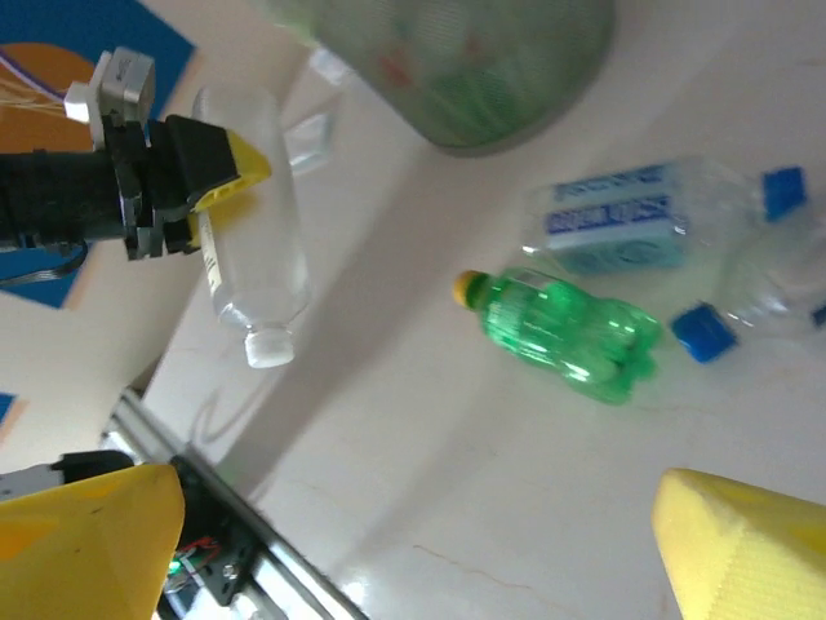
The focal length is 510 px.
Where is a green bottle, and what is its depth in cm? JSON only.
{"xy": [595, 341], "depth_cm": 29.3}
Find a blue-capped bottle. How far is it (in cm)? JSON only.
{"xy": [661, 213], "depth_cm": 29.9}
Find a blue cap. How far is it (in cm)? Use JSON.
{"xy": [698, 328], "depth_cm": 27.8}
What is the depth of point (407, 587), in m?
0.371
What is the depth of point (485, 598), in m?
0.334
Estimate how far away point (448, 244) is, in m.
0.468
